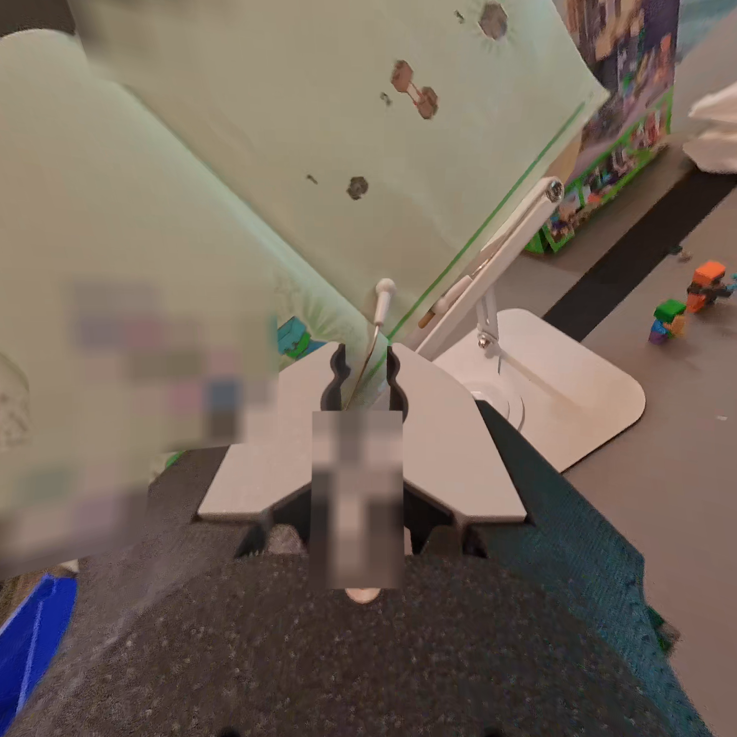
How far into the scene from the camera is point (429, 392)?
3.83 inches

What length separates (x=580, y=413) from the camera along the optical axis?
260 mm

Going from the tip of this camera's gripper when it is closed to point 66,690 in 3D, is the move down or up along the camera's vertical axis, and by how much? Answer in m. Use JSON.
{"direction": "down", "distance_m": 0.052}

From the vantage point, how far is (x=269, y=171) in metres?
0.136

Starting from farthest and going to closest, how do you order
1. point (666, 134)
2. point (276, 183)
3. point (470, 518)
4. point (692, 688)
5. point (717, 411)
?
point (666, 134), point (717, 411), point (692, 688), point (276, 183), point (470, 518)

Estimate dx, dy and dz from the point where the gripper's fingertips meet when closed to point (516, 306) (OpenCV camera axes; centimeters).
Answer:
(17.0, -6.1, 20.7)

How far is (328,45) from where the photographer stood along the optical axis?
135 mm

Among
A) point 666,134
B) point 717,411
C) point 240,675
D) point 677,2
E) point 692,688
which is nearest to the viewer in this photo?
point 240,675

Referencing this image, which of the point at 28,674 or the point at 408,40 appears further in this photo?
the point at 28,674

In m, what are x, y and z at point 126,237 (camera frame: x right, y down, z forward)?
(-0.091, -0.049, 0.117)

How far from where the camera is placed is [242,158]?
0.433 ft

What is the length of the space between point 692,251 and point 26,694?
2.337ft

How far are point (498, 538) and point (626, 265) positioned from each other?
14.49 inches

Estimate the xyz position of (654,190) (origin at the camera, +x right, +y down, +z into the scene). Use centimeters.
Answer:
(31.1, -19.4, 33.6)

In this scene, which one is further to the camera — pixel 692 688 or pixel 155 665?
pixel 692 688

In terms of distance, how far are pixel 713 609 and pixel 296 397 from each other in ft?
0.887

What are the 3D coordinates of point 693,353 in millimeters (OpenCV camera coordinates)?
(257, -12, 244)

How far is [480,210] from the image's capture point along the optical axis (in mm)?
169

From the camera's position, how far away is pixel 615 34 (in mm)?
266

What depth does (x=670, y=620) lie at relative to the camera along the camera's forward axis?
18.5 centimetres

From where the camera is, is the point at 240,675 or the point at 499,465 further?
the point at 499,465

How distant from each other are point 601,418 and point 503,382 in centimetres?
8.2

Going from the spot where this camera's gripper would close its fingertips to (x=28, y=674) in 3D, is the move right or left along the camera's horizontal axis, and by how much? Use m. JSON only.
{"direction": "left", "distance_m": 0.309}

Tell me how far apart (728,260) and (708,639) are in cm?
28.7

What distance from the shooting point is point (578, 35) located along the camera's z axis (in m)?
0.253

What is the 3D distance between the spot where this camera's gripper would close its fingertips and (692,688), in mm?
258

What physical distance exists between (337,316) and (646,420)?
10.01 inches
